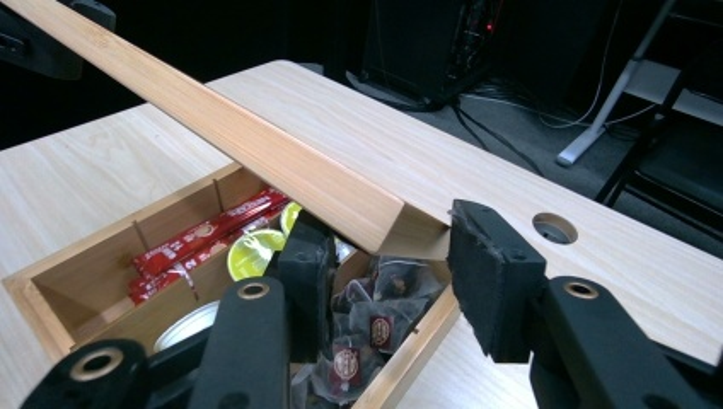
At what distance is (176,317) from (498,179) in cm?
39.2

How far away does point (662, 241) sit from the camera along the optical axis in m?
0.419

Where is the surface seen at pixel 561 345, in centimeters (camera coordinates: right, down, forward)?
(3.1, 2.2, 5.7)

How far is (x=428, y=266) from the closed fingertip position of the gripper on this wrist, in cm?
17.3

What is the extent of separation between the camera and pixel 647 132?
94.1 centimetres

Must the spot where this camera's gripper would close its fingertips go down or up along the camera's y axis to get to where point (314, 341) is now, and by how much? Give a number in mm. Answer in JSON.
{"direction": "down", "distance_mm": 20}

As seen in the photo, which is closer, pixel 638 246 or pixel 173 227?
pixel 173 227

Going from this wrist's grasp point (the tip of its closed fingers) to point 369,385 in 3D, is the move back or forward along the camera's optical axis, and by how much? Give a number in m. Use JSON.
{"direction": "forward", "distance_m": 0.092}

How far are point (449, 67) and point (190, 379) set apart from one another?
1887mm

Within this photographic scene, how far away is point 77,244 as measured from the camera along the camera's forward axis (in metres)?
0.258

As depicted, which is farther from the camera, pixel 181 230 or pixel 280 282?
pixel 181 230

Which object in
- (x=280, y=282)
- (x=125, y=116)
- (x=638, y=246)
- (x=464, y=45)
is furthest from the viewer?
(x=464, y=45)

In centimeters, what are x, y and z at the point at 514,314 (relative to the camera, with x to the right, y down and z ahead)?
(2.9, 2.1, 7.1)

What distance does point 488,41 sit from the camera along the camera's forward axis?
197.5cm

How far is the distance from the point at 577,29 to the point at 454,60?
0.525 meters

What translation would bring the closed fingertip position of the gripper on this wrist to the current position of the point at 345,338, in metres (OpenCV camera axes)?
(-0.018, 0.077, 0.118)

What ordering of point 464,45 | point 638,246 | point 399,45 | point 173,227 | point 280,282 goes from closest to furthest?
point 280,282, point 173,227, point 638,246, point 399,45, point 464,45

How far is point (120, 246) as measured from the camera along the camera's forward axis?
27.4 centimetres

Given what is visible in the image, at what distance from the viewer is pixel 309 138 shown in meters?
0.507

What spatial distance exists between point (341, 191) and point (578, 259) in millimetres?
394

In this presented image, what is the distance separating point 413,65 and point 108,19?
1.675 m

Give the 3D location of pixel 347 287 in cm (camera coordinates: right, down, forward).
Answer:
(-1.0, 6.1, 27.2)

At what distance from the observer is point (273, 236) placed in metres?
0.280

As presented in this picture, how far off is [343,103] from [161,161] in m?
0.278

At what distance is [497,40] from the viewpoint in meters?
1.953

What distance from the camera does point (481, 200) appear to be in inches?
17.44
